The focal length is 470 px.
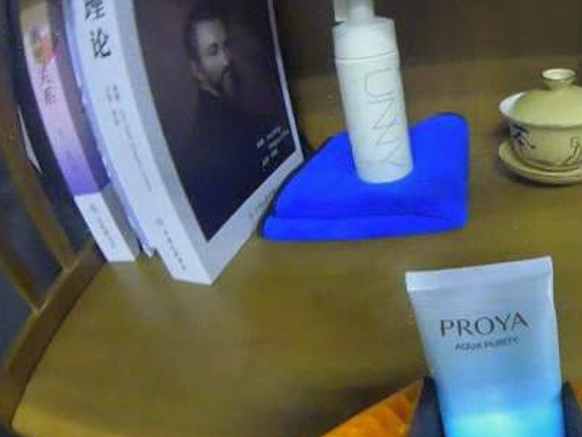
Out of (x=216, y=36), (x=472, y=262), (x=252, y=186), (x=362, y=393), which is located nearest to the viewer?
(x=362, y=393)

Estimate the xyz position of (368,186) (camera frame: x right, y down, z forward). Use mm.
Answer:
(51, -24, 306)

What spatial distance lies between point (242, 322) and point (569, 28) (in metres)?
0.36

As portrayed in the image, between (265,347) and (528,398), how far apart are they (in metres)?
0.15

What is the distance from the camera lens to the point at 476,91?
1.203ft

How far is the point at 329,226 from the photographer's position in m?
0.29

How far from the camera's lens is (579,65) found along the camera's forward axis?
327 millimetres

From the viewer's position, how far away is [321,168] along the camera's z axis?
340 millimetres

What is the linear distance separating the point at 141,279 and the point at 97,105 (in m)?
0.13

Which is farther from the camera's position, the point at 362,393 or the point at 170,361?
the point at 170,361

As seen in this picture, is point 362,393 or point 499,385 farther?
point 362,393

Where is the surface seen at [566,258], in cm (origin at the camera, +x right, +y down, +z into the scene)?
(14.5, 2.7, 22.0)

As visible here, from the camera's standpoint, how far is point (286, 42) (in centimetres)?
38.2

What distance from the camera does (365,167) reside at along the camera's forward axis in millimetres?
320

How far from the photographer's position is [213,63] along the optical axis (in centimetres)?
28.8

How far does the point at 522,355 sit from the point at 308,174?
0.24m

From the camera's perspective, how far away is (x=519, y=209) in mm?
272

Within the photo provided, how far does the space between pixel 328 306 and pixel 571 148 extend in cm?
18.6

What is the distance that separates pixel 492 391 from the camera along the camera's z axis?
0.11 m

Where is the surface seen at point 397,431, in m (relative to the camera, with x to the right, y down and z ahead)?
(0.023, 0.066, 0.114)

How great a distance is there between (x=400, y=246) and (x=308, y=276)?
0.192 ft

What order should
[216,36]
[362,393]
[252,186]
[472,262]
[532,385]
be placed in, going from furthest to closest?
1. [252,186]
2. [216,36]
3. [472,262]
4. [362,393]
5. [532,385]

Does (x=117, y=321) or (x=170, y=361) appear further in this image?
(x=117, y=321)
